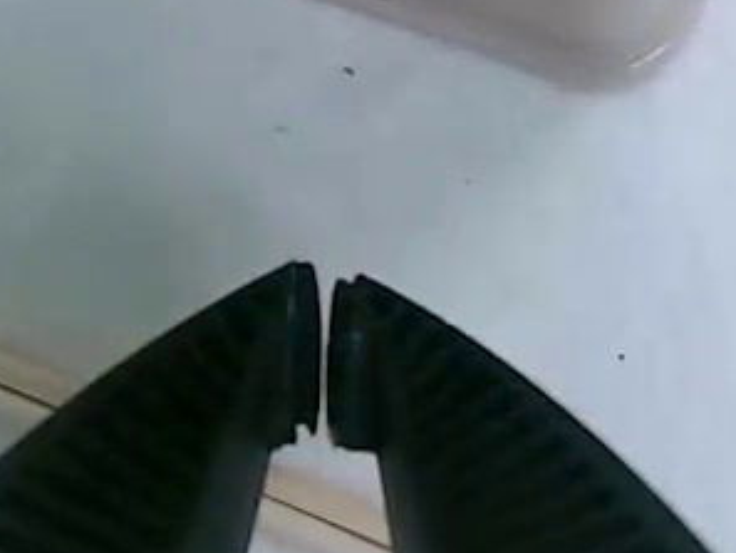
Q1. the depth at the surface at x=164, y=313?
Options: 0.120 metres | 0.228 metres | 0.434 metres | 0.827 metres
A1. 0.228 metres

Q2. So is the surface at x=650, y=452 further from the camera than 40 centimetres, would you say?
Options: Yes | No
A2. No

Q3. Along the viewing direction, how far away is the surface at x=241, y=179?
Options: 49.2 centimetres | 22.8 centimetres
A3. 22.8 centimetres

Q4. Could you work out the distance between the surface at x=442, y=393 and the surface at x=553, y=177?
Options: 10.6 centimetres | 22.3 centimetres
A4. 10.6 centimetres

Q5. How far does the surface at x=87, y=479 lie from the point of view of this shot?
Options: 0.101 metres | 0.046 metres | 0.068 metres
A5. 0.101 metres

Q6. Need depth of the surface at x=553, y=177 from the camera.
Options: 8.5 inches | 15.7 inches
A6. 8.5 inches

